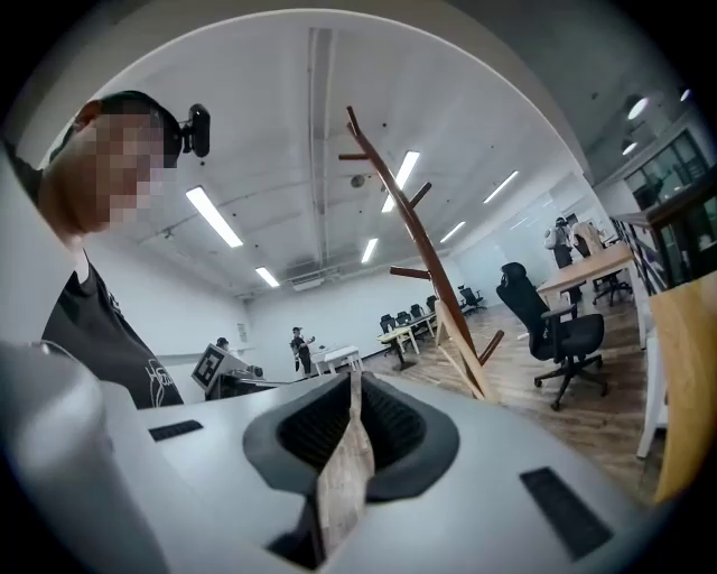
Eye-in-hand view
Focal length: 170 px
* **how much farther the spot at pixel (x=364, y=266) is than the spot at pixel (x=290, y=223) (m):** 2.51
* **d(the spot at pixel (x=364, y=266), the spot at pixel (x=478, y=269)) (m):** 4.17
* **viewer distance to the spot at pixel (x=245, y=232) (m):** 2.76
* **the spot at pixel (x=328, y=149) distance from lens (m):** 2.01
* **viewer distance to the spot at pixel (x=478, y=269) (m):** 5.35
